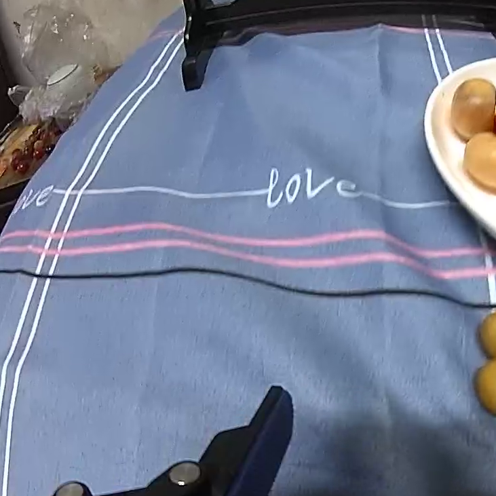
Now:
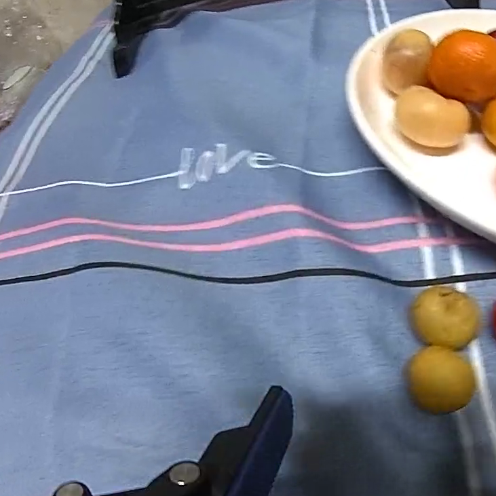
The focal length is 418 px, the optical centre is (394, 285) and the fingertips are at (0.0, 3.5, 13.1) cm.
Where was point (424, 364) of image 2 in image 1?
[491, 374]
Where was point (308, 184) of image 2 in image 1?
[388, 213]
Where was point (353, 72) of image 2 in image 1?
[428, 115]
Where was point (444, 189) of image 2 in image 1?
out of view
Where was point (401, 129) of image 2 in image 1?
[470, 170]
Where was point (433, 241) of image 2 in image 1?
out of view
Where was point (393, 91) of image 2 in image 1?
[463, 135]
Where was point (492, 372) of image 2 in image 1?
out of view
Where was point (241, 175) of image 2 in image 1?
[328, 200]
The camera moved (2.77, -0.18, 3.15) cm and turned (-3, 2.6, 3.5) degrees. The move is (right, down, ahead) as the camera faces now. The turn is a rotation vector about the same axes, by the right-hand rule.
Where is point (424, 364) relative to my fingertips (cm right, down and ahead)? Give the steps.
In image 1: (491, 374)
Lens distortion: too large to triangulate
Depth by eye ≈ 15.6 cm
Right of the camera = (x − centre x) × depth / focal length = (424 − 394) × 15.6 / 418 = 1.1 cm
Down from the camera = (y − centre y) × depth / focal length = (364 − 285) × 15.6 / 418 = 2.9 cm
From the fingertips = (right, down, depth) − fingertips = (1.1, 2.9, 15.6) − (0.0, 3.5, 13.1) = (1.1, -0.6, 2.5) cm
Would closing now pinch that exact spot? no
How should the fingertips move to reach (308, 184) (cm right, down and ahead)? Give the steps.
In image 1: (388, 213)
Lens distortion: small
Without the rotation = (388, 213) rotated by (3, -2.6, -3.5) degrees = (364, 191)
Shift in x = 364 − 308 = 56 px
Pixels from centre = 364 − 394 = -30 px
Depth = (focal length × move right − pixels from centre × move ahead) / shift = (418 × 2.77 − (-30) × 3.15) / 56 = (1157.86 − (-94.5)) / 56 = 1252.36 / 56 = 22.4 cm
Right of the camera ≈ -4.8 cm
Down from the camera ≈ -5.6 cm
From the fingertips = (right, down, depth) − fingertips = (-4.8, -5.6, 22.4) − (0.0, 3.5, 13.1) = (-4.8, -9.1, 9.3) cm
Would closing now pinch that exact spot? no
